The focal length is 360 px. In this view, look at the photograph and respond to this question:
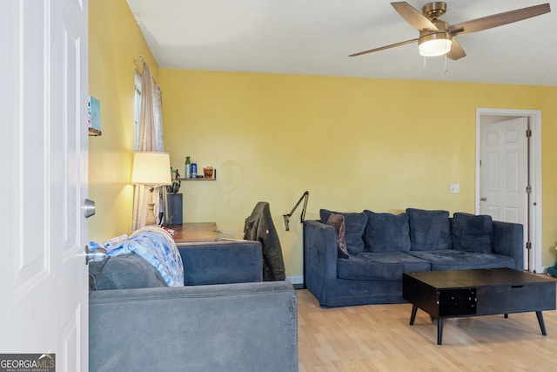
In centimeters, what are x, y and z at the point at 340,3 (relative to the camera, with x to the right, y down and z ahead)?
(46, -133, 265)

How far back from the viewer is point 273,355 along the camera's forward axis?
53.7 inches

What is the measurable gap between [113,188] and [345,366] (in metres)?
1.87

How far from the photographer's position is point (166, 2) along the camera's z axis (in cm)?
265

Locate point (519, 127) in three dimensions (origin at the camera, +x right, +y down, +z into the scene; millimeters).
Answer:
(3315, -803, 4988)

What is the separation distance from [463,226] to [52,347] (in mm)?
4280

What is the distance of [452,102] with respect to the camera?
474cm

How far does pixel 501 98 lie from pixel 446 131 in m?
0.91

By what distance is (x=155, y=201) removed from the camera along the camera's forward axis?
3.14m

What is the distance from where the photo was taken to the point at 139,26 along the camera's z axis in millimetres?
3059

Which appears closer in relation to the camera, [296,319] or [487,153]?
[296,319]

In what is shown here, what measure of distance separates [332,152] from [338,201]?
622mm

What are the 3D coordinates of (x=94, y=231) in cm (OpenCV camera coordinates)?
(-98, 24, 192)

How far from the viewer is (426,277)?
2.94 m

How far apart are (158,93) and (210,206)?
4.52ft

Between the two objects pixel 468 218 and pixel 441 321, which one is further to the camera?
pixel 468 218

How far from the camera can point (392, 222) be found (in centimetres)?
417

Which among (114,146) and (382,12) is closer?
(114,146)

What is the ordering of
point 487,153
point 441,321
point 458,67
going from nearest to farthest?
point 441,321 < point 458,67 < point 487,153

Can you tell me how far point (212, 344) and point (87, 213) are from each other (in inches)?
25.4

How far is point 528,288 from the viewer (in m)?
2.75

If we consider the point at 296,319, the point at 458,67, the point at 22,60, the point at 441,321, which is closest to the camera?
the point at 22,60

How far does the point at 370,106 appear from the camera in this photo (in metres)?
4.57
